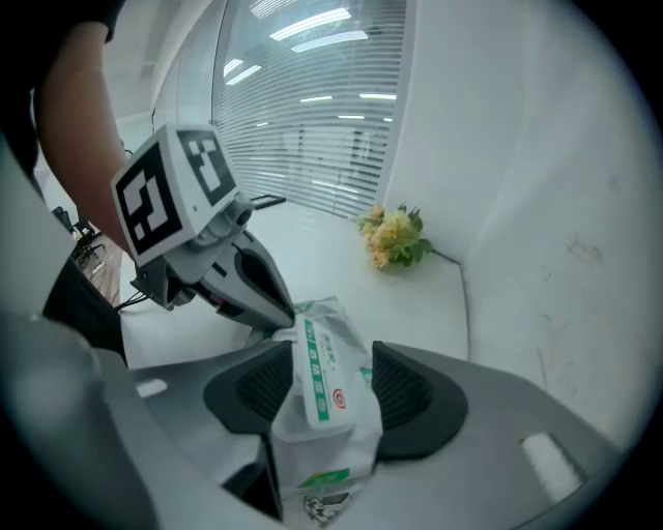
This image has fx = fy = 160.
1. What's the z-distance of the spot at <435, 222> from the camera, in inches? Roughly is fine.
15
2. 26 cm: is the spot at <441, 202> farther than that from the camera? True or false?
true
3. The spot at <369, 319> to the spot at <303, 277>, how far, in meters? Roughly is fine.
0.14
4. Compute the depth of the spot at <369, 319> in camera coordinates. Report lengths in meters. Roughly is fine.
0.23
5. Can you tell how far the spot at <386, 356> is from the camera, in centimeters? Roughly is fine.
7
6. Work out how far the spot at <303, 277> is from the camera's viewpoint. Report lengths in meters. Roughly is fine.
0.29
